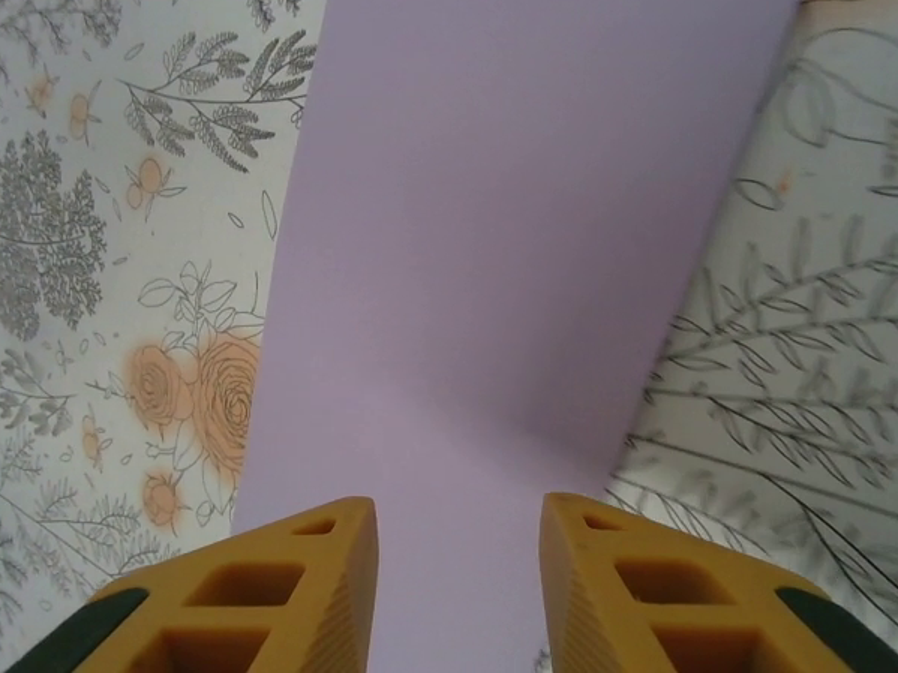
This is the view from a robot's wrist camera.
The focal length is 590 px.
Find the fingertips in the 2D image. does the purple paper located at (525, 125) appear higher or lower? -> Higher
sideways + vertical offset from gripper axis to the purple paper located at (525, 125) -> Right by 0.013 meters; up by 0.054 meters
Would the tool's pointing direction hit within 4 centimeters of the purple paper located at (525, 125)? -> No
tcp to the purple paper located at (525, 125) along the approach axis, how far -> 0.050 meters
